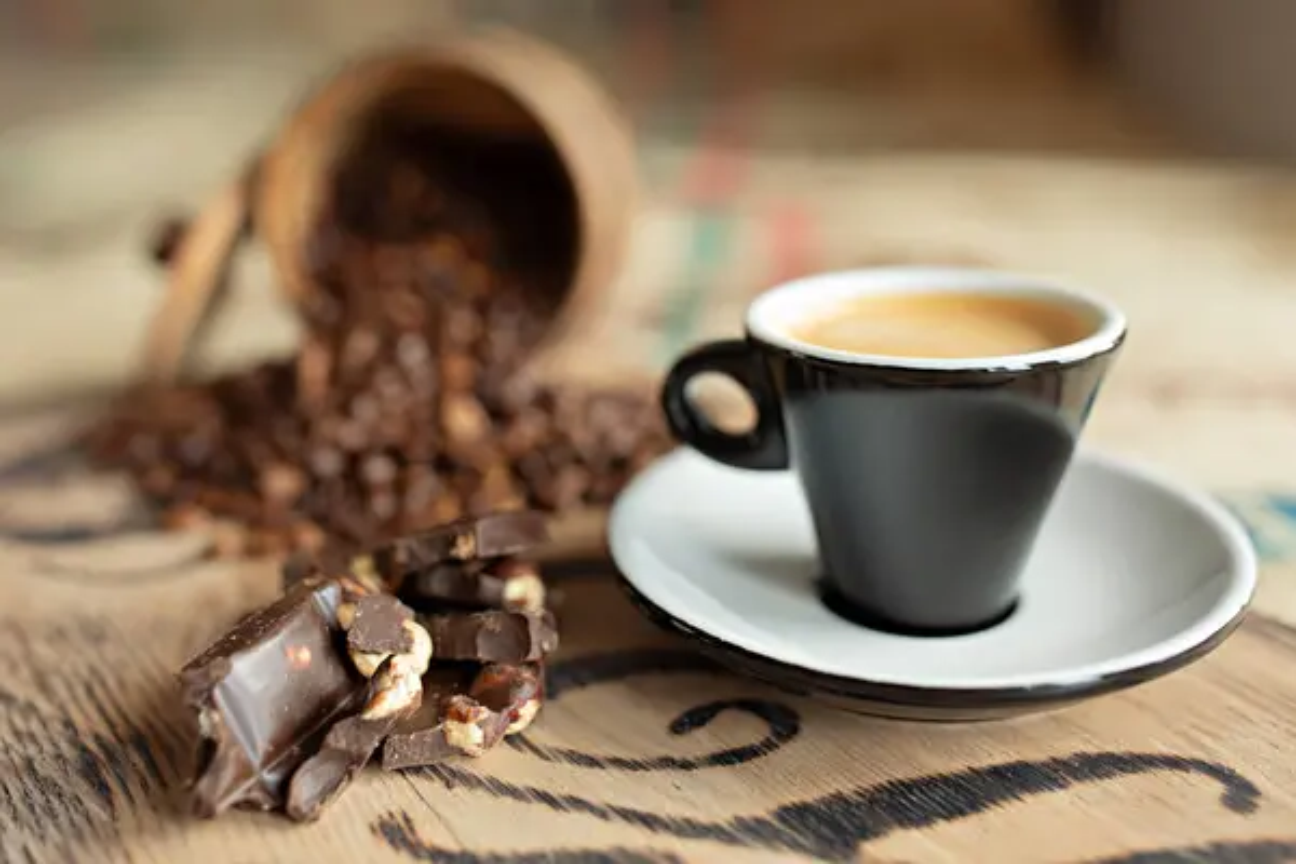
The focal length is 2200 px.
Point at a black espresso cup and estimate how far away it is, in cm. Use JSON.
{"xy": [912, 428], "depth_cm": 39.0}
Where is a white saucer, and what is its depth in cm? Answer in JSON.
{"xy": [1050, 653], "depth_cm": 39.8}
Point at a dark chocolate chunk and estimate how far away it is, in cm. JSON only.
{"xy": [268, 698], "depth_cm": 37.3}
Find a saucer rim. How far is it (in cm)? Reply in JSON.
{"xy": [1035, 679], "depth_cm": 36.3}
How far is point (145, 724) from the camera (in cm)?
40.6
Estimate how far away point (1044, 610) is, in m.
0.41
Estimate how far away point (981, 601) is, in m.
0.41
